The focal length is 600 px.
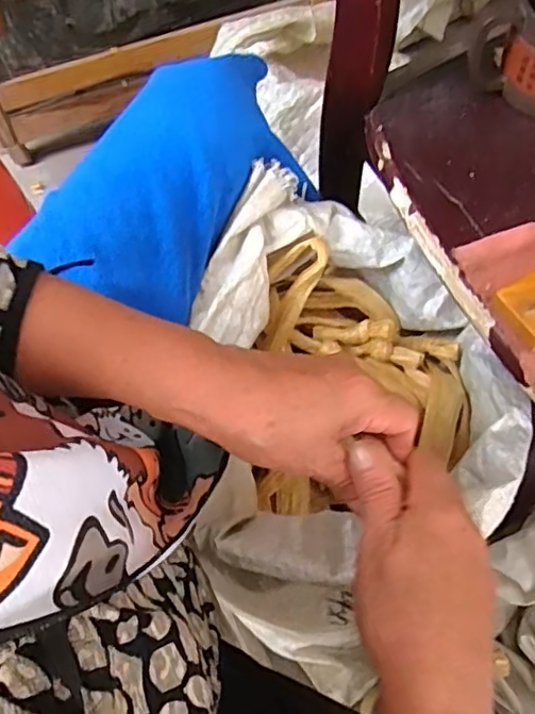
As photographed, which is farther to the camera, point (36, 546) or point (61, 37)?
point (61, 37)

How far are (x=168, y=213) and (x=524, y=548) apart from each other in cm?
43.8

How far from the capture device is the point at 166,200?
17.83 inches

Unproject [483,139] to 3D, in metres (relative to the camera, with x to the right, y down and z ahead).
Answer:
(0.182, -0.182, 0.506)

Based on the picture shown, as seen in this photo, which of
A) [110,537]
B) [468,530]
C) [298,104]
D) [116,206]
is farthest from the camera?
[298,104]

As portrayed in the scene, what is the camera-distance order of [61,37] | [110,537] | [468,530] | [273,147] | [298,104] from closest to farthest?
[110,537] < [468,530] < [273,147] < [298,104] < [61,37]

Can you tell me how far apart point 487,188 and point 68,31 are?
3.285ft

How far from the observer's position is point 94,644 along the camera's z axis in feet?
0.750

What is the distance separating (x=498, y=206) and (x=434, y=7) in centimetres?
84.6

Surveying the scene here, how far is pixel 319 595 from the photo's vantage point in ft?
1.676

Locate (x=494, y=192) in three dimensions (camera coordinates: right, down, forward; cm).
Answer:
(18.0, -13.0, 47.4)

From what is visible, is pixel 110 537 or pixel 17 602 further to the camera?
pixel 110 537

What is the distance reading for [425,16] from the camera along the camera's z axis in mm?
1111

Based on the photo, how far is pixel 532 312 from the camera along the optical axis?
397mm

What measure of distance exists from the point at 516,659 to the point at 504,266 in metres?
0.398

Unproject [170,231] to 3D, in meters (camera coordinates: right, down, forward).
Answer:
(-0.070, -0.091, 0.451)

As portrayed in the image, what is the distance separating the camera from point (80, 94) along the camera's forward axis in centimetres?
103.5

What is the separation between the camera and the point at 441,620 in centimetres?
25.3

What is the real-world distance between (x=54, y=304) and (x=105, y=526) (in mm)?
115

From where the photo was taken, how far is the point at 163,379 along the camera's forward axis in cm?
28.3

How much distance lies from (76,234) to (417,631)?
1.125 feet

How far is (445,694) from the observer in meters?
0.237

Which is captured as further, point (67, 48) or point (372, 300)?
point (67, 48)
